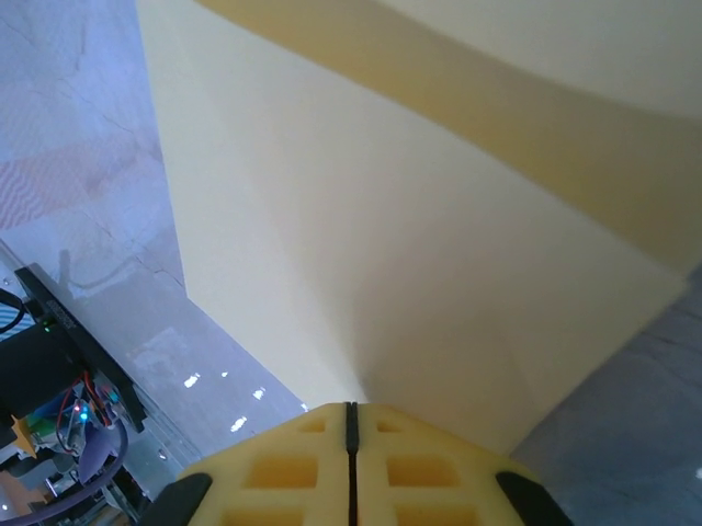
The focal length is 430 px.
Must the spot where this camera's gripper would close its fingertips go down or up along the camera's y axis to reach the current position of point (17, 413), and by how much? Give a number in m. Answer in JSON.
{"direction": "down", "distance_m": 0.079}

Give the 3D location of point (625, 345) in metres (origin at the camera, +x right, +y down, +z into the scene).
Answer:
(0.033, 0.010, 0.050)

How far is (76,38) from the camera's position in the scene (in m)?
0.11

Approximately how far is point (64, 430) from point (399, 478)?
43.9cm

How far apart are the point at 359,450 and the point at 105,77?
0.11 m

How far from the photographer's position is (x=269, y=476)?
71 millimetres

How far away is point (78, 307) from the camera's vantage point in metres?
0.31

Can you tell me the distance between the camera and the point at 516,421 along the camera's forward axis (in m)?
0.07

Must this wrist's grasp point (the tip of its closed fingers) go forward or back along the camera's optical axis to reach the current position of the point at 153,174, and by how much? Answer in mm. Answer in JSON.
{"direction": "forward", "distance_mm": 23}

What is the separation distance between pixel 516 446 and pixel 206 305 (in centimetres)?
9.7

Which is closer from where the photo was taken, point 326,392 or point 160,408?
point 326,392

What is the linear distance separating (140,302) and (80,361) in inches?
8.54

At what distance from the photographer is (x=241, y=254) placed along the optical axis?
10.3cm

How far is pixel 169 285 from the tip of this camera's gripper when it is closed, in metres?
0.09

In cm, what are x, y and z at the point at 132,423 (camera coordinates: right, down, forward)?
(-17.0, 12.6, 34.0)

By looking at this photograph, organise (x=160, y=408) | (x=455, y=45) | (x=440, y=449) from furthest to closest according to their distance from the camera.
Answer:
(x=160, y=408)
(x=440, y=449)
(x=455, y=45)

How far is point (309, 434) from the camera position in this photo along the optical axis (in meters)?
0.08

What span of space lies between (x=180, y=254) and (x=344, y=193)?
0.08 meters

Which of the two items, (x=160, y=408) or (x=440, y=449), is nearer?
(x=440, y=449)

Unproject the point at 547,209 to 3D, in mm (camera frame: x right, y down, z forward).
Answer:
(23, -6, 49)

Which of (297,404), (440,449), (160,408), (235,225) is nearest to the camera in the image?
(440,449)

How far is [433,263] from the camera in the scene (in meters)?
0.06

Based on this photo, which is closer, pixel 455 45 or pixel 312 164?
pixel 455 45

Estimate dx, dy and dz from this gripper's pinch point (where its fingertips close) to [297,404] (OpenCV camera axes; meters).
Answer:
(-0.015, 0.006, 0.032)

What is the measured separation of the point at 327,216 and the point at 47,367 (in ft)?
1.19

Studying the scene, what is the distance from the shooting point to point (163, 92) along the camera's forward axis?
3.62 inches

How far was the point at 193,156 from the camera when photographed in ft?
0.32
